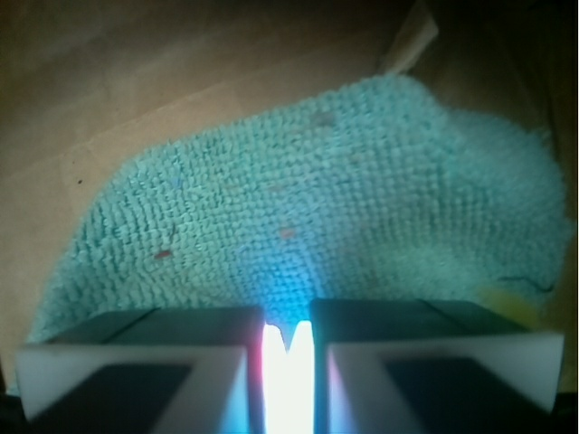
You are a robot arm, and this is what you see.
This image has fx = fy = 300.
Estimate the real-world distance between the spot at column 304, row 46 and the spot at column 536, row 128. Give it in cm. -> 6.1 cm
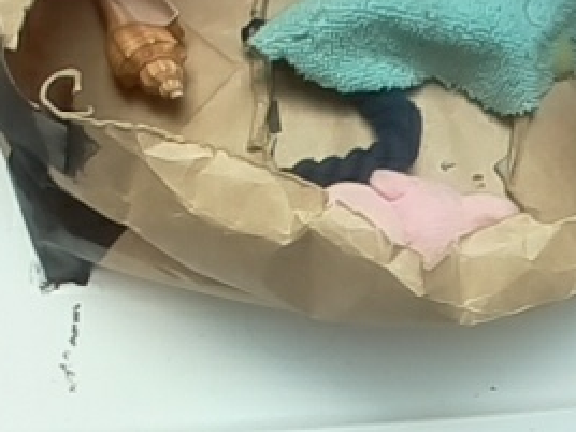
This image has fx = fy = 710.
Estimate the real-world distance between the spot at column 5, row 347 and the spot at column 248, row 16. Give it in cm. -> 17.1 cm
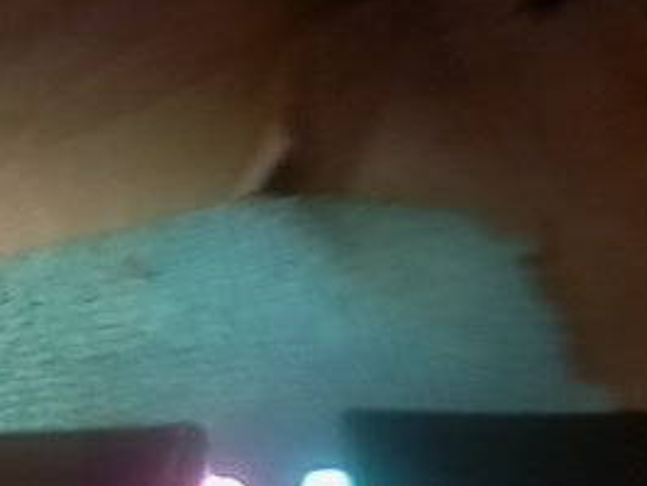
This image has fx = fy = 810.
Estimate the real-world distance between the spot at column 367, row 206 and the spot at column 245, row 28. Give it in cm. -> 3.3 cm
